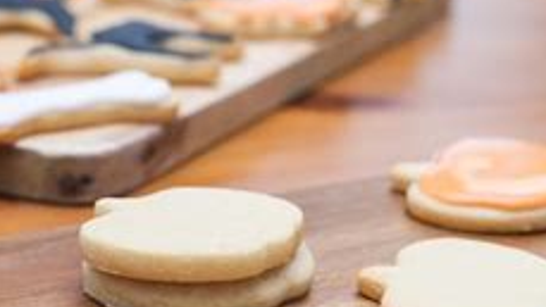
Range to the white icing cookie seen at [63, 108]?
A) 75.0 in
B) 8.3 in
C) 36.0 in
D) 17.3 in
C) 36.0 in
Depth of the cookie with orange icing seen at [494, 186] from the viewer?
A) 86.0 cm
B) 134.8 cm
A) 86.0 cm
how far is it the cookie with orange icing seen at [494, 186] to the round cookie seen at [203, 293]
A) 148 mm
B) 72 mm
A) 148 mm
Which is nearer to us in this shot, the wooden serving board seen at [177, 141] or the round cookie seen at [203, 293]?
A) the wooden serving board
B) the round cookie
B) the round cookie
